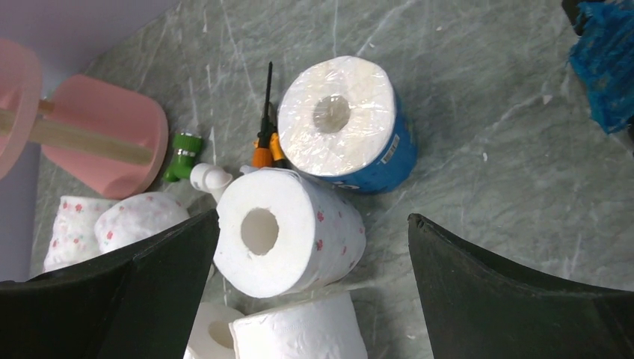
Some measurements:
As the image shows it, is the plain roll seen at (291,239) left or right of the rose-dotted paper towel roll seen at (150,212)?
right
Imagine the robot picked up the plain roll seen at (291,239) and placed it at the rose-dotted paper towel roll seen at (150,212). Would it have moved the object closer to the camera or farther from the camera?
farther
